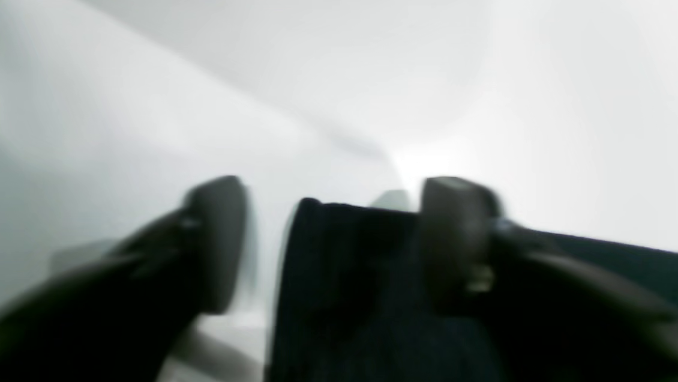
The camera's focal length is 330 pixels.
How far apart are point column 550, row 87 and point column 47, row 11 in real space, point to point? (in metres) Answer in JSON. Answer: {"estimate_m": 0.210}
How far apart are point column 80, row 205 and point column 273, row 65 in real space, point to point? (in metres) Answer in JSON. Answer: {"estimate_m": 0.090}
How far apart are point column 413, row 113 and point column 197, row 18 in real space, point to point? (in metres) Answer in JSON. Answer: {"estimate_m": 0.095}
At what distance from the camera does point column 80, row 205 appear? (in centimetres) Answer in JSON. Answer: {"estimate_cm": 12.0}
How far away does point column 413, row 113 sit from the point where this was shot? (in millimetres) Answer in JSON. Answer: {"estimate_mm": 139}
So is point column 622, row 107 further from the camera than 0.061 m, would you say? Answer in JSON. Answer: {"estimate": true}
